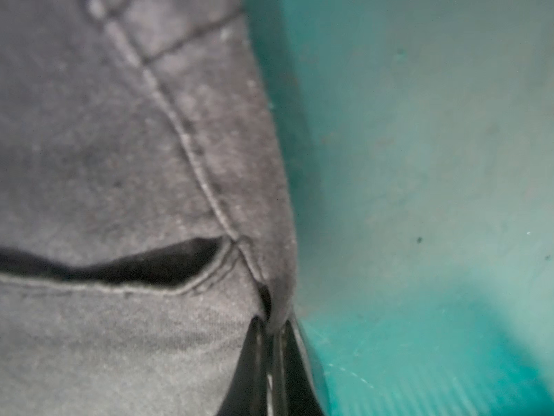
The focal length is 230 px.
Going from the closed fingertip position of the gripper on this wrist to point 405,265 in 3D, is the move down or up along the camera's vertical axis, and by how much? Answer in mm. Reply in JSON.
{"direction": "up", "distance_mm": 29}

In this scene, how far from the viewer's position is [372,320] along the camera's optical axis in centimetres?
10.0

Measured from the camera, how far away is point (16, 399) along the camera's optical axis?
87 mm

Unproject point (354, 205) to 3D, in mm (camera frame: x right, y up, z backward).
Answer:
(24, 1, -73)

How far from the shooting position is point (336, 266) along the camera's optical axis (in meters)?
0.084

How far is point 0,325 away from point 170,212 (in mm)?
67

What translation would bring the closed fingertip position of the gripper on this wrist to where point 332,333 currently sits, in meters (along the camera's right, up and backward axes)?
(0.025, -0.002, -0.006)

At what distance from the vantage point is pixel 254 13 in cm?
4.7

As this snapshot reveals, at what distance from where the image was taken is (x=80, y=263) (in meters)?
0.067

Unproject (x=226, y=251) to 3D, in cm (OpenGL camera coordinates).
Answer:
(-1.6, -1.3, -7.2)

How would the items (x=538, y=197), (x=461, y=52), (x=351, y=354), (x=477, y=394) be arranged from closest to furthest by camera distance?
1. (x=461, y=52)
2. (x=538, y=197)
3. (x=351, y=354)
4. (x=477, y=394)

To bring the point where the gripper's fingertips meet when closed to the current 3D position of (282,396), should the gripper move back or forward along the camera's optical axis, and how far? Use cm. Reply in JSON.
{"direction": "back", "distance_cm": 3.1}

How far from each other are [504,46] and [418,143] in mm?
26

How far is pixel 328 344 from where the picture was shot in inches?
4.14

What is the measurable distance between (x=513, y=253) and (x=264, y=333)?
0.098 meters

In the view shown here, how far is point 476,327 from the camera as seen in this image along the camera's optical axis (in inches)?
4.32

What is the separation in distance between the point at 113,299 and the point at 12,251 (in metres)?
0.028

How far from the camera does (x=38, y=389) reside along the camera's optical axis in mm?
87

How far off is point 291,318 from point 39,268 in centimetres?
8.1

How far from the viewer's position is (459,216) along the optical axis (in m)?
0.079

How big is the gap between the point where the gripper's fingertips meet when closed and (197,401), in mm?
57

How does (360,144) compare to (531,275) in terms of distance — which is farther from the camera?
(531,275)

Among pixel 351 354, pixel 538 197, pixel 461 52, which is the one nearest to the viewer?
pixel 461 52

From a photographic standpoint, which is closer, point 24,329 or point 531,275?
point 24,329

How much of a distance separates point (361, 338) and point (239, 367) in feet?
0.200

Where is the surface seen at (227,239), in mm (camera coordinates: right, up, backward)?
(-15, -9, -71)

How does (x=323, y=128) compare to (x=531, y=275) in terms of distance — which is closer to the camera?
(x=323, y=128)
